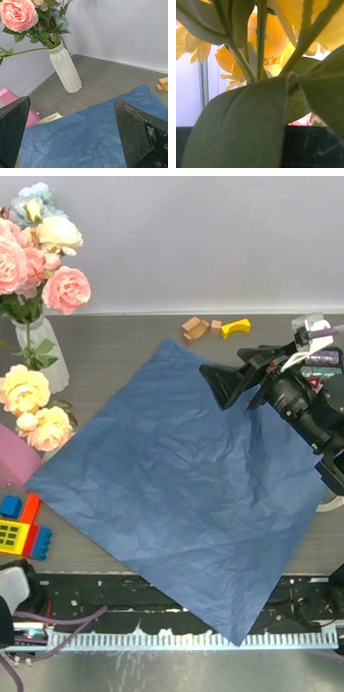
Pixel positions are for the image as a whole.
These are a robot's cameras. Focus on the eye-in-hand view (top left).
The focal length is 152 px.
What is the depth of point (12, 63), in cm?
78.4
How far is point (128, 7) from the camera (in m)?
0.56
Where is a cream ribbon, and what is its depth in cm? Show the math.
Location: (49, 118)
Opposite edges: (37, 123), (60, 114)
Size in pixels = sqrt((60 - 37)^2 + (123 - 114)^2) = 25 px
True size: about 9.9 cm
Depth = focal length * true size / size in pixels = 152 * 9.9 / 25 = 60.2 cm
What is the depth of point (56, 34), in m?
0.54
